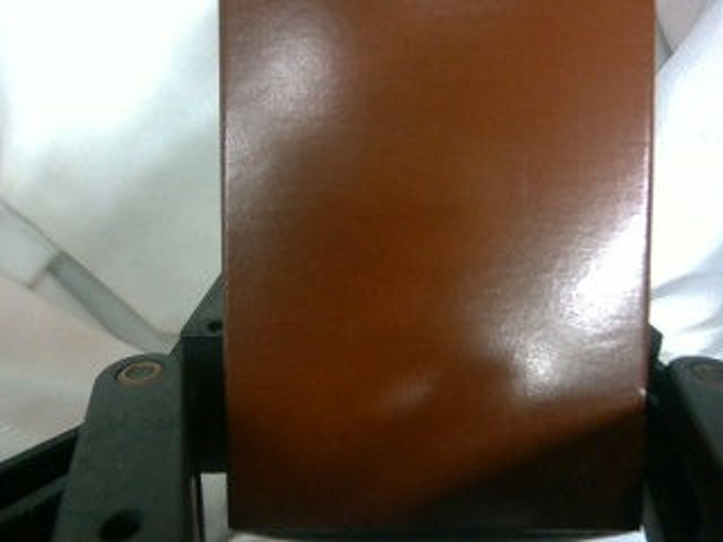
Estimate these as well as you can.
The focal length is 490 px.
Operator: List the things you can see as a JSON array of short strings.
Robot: ["glossy brown box-like object", "black gripper fingers", "white and pale fabric"]
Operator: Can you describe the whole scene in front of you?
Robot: A glossy brown, box-like object fills the middle of the view, with bright reflections on its smooth face. Black gripper parts sit on either side of it near the bottom. Behind it is rumpled white and pale fabric.
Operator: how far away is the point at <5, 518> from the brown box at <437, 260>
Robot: Around 6.5 cm.
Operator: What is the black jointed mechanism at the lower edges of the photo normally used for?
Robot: It is normally used for gripping and holding objects.
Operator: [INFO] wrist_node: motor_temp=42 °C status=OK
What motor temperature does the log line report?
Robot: 42 °C
